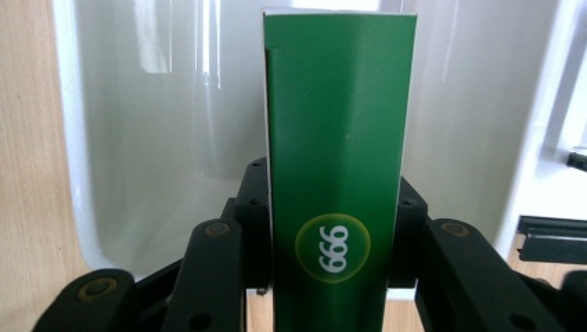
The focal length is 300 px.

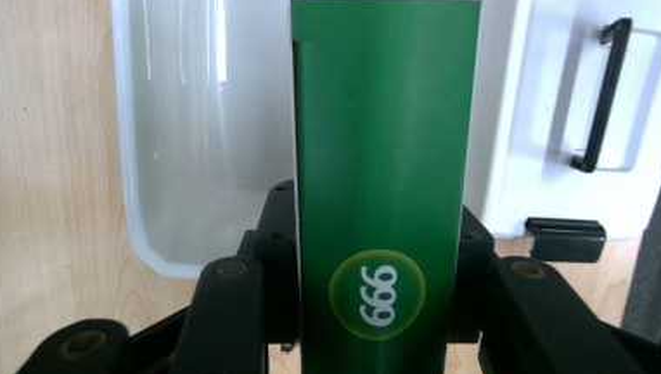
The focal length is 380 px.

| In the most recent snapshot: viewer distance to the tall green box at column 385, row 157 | 0.06 m |
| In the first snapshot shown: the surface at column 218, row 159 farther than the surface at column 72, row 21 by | 0.14 m |
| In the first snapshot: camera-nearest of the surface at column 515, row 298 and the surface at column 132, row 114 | the surface at column 515, row 298 |
